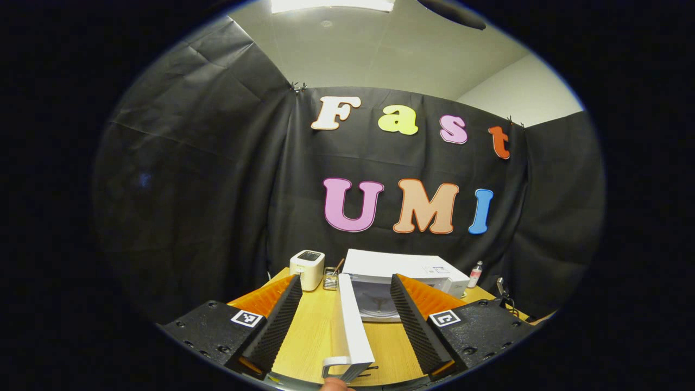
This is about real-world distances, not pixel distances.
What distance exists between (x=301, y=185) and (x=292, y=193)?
6.7 centimetres

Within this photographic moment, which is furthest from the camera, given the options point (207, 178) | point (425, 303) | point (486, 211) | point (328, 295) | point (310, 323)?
point (486, 211)

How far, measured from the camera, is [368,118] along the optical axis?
0.891m

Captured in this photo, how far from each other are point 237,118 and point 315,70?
112.1 centimetres

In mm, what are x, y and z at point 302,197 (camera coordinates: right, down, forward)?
(-237, -6, 887)

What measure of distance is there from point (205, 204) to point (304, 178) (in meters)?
0.528

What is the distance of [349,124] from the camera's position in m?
0.901

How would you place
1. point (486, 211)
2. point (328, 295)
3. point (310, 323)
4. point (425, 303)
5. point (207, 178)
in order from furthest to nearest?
1. point (486, 211)
2. point (328, 295)
3. point (207, 178)
4. point (310, 323)
5. point (425, 303)

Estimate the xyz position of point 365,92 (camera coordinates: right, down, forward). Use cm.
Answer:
(11.8, -77.4, 91.5)

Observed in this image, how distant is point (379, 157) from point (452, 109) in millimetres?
662

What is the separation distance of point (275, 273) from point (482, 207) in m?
1.250

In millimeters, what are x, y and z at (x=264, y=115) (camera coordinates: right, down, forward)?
(-436, -500, 742)

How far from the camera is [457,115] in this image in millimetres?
825

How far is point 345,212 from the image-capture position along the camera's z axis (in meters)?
0.859

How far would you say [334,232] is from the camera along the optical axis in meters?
0.858

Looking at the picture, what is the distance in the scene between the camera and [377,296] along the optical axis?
48.4 centimetres

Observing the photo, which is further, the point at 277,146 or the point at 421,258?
the point at 277,146

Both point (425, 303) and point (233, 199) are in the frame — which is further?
point (233, 199)

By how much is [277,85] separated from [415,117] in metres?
0.851

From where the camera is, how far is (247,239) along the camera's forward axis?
72.6 cm

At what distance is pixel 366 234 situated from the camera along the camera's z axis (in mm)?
837

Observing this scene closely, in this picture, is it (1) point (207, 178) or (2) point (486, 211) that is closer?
(1) point (207, 178)

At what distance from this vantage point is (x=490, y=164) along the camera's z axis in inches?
30.06
